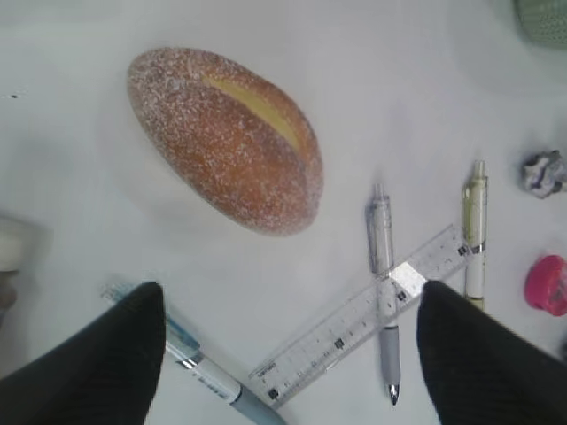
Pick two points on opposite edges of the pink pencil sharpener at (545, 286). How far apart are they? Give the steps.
Physical span: about 4.1 cm
Endpoints: (545, 255), (545, 311)
Span in pixels = 311 - 255 = 56 px
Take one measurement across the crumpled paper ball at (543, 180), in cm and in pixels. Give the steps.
Physical span: about 3.4 cm
Endpoints: (543, 151), (543, 198)
Span in pixels = 198 - 151 = 47 px
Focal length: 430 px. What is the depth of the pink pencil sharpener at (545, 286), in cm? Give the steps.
Depth = focal length * physical span / span in pixels = 430 * 4.1 / 56 = 31.5 cm
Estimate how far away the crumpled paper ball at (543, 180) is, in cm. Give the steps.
Depth = focal length * physical span / span in pixels = 430 * 3.4 / 47 = 31.1 cm
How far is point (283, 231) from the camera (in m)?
0.213
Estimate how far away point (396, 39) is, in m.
0.273
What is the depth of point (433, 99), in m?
0.287
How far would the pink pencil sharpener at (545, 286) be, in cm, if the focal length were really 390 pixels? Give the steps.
Depth = focal length * physical span / span in pixels = 390 * 4.1 / 56 = 28.6 cm
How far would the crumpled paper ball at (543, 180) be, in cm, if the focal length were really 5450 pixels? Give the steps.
Depth = focal length * physical span / span in pixels = 5450 * 3.4 / 47 = 394.3 cm
